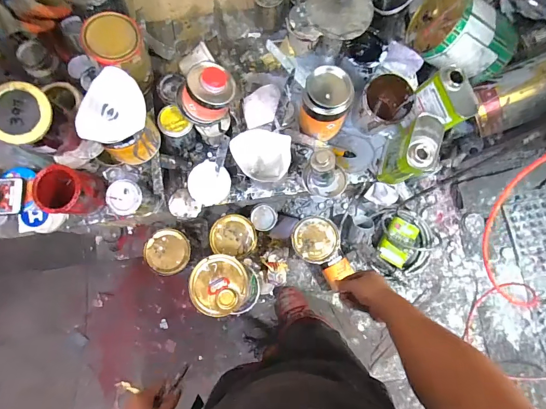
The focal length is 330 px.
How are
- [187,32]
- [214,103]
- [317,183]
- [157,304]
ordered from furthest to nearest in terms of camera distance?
1. [157,304]
2. [187,32]
3. [317,183]
4. [214,103]

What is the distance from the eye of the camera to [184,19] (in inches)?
35.43

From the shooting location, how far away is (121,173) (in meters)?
0.799

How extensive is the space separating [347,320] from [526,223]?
2.897 ft

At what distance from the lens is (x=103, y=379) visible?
4.137 ft

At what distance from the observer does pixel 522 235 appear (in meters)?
1.397

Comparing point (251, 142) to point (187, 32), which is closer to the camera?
point (251, 142)

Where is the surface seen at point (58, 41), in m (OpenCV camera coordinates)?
(-0.531, -0.404, 0.808)

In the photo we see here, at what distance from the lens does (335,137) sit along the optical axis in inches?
32.71

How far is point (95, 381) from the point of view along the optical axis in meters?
1.257

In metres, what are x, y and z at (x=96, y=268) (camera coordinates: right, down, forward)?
(-0.729, 0.264, 1.348)

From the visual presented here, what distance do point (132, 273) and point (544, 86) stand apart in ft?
4.871

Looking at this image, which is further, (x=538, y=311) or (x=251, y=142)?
(x=538, y=311)

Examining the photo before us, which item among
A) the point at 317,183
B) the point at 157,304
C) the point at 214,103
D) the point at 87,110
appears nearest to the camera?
the point at 87,110

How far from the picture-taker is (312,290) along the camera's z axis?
4.434ft

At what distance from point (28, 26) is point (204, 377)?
1.240 metres

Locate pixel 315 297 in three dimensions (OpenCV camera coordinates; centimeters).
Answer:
(17.4, 38.7, 135.0)

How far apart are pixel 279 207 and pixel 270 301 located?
388mm

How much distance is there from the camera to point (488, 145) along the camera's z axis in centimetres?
104.7

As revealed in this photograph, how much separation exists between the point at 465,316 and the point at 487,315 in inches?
4.12

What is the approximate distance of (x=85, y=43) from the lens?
60.1cm

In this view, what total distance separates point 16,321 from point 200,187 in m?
1.274

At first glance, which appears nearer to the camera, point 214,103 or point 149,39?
point 214,103
